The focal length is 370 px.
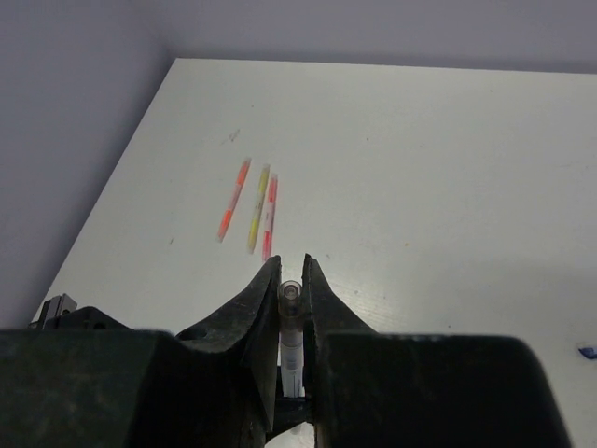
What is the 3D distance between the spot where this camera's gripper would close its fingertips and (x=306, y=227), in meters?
0.393

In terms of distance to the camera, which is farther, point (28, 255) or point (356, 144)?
point (28, 255)

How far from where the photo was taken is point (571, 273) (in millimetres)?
411

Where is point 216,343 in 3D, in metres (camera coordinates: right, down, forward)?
(-0.017, 0.023, 0.069)

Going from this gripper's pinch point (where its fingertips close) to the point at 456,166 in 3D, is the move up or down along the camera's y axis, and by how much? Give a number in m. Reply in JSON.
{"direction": "up", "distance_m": 0.095}

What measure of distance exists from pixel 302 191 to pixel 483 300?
29.1 cm

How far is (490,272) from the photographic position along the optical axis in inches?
17.30

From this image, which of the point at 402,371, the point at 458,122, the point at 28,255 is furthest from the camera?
the point at 28,255

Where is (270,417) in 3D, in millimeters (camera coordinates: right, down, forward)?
(-8, 43, 80)

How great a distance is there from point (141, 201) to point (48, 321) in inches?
22.58

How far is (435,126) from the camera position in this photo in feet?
1.758

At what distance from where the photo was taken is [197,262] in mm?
582

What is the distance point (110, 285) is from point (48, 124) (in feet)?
0.993

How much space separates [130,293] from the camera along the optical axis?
23.70 inches

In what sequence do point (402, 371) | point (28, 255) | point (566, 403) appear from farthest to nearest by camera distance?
point (28, 255) > point (566, 403) > point (402, 371)

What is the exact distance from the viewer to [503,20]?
18.83 inches

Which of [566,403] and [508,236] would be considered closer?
[566,403]

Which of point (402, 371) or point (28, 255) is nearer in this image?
point (402, 371)

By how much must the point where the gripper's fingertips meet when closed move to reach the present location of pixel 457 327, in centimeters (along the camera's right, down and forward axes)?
(18.3, 10.5, 27.9)

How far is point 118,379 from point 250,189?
57.9 centimetres

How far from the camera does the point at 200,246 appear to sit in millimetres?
591

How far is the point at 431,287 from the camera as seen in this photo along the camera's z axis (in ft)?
1.493

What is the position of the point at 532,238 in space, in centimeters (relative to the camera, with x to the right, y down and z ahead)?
(27.3, 2.0, 43.8)

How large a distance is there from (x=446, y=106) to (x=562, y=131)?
153mm

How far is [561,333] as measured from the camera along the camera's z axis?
393 mm

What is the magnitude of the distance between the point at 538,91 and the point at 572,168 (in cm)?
12.6

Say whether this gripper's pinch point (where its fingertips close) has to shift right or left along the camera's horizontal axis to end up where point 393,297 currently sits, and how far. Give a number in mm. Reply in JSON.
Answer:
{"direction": "right", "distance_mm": 116}
